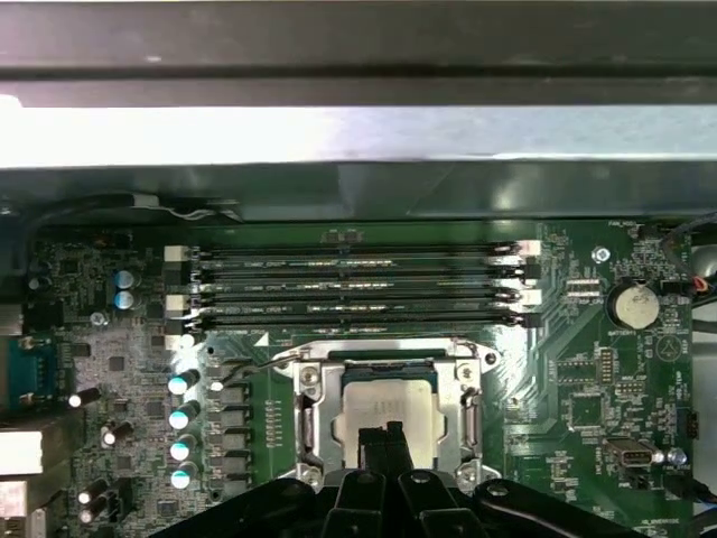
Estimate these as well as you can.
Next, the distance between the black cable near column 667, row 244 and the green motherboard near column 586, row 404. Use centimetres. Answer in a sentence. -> That's roughly 8.2 centimeters.
